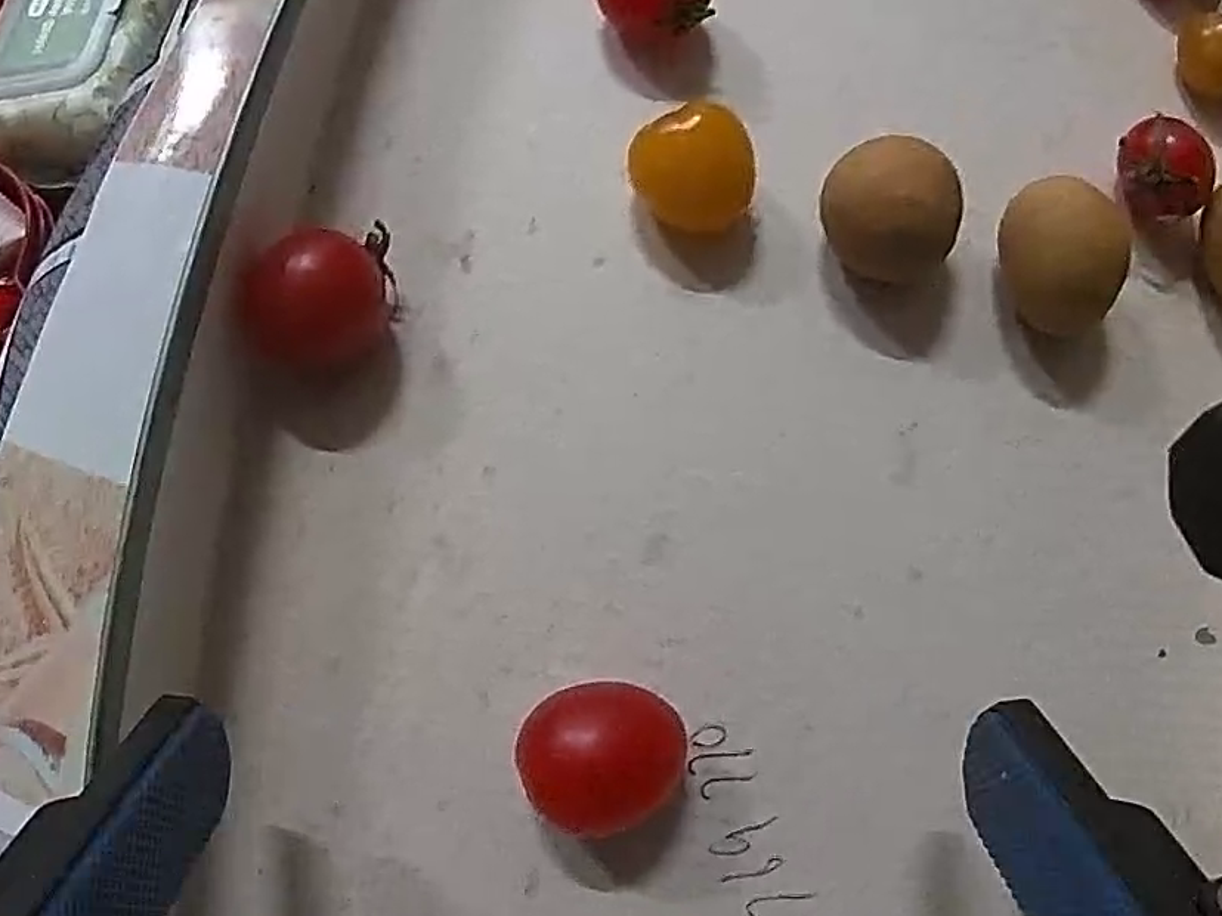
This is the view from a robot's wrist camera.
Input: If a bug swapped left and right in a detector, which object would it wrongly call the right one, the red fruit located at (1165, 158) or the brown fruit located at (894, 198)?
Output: The brown fruit.
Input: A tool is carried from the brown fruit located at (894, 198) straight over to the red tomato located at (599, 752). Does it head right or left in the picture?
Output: Left.
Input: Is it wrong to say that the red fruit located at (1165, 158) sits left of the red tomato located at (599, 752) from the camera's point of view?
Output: Yes.
